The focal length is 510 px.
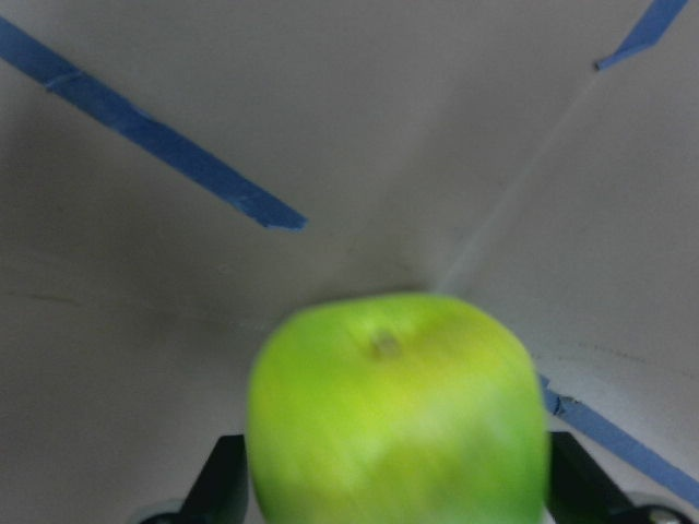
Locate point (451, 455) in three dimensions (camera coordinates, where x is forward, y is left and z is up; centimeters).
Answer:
(14.2, -2.8, -5.4)

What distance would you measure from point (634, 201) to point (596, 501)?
11.0cm

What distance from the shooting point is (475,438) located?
14.5 cm

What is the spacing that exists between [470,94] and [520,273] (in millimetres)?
64

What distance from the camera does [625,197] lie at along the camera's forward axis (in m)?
0.18

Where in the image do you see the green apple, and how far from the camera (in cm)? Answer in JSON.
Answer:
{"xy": [398, 420], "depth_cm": 14.3}

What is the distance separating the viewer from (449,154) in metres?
0.17

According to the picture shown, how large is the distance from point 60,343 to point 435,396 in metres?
0.12

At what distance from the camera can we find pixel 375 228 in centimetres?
16.9

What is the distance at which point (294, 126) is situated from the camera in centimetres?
15.8

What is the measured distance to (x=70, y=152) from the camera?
151mm

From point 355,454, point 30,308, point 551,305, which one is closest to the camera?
point 355,454

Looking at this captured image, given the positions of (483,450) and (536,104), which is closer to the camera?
(483,450)

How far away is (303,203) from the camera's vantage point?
164 millimetres

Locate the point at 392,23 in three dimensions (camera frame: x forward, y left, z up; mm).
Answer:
(155, -12, 74)

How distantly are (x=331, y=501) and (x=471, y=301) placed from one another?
0.08 metres

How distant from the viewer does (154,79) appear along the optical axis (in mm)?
150

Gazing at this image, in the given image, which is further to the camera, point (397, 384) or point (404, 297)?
point (404, 297)
